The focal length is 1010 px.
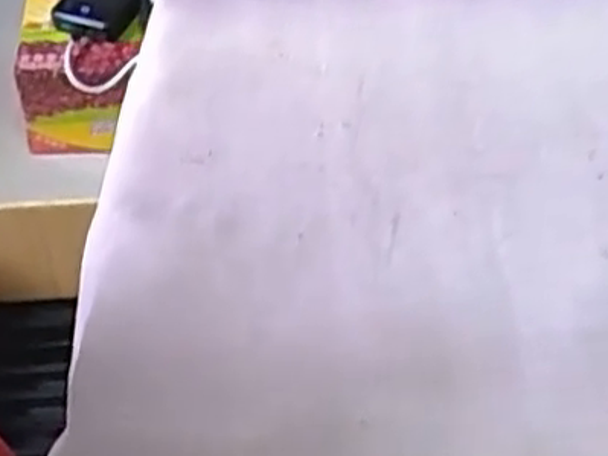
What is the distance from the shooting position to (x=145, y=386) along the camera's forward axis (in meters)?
0.291

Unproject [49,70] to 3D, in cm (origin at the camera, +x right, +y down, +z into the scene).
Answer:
(-26.5, -16.3, 103.6)

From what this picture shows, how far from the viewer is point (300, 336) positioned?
0.305m

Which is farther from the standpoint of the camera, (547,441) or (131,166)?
(131,166)

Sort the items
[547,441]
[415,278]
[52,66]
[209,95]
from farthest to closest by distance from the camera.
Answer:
[52,66] → [209,95] → [415,278] → [547,441]

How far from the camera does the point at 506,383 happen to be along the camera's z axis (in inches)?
11.73

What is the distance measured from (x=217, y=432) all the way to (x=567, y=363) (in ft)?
0.346

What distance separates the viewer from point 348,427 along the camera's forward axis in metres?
0.284

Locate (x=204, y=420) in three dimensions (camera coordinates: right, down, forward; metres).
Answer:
(-0.028, 0.055, 0.284)

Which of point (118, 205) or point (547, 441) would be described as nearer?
point (547, 441)

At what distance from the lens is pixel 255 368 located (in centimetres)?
29.5

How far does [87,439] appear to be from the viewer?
28.1 centimetres

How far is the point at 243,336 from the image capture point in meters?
0.301

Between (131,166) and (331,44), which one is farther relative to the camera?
(331,44)

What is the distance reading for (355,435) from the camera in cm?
28.2

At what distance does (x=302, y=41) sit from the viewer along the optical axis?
40.8 cm

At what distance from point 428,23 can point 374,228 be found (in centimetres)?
12.1

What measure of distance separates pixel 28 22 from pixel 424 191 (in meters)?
0.853

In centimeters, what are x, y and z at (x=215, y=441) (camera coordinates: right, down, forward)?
(-2.5, 6.0, 28.1)

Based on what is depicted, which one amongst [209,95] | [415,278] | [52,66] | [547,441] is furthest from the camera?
[52,66]

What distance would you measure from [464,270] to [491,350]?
0.103 feet

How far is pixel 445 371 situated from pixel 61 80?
0.822 meters

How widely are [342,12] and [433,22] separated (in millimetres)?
38
